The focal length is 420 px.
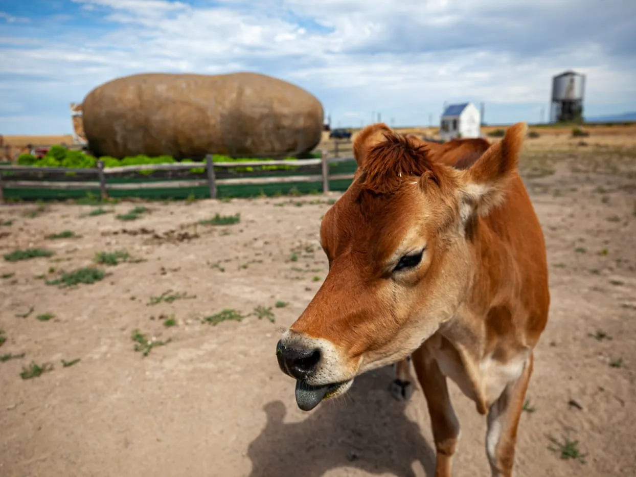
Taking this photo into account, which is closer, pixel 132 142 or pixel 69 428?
pixel 69 428

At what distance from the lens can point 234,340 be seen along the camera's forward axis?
460 cm

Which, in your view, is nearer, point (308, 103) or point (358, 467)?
point (358, 467)

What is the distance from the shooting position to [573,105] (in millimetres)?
66346

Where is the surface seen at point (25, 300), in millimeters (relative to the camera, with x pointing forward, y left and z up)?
(5542, 3930, -837)

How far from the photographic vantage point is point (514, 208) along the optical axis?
284cm

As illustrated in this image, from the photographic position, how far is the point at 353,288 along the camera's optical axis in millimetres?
1727

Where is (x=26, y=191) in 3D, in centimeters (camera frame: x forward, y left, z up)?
(1269, 897, 145)

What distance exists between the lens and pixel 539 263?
2813 millimetres

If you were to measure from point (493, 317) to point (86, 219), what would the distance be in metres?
10.4

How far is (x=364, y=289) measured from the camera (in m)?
1.73

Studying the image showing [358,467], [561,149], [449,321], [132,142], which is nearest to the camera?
[449,321]

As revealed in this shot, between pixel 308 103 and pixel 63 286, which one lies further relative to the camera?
pixel 308 103

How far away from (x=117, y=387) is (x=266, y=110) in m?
12.9

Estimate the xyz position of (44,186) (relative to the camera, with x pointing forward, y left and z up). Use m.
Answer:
(12.58, 8.34, 1.57)

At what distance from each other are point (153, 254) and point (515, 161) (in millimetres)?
6731

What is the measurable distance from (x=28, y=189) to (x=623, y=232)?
50.8ft

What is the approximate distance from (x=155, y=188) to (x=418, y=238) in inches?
484

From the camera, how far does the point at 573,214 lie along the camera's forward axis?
995 centimetres

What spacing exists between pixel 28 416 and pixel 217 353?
1670 millimetres

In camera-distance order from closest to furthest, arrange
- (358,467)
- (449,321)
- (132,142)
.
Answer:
1. (449,321)
2. (358,467)
3. (132,142)

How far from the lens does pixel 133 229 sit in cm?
913

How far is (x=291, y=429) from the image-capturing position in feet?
11.2
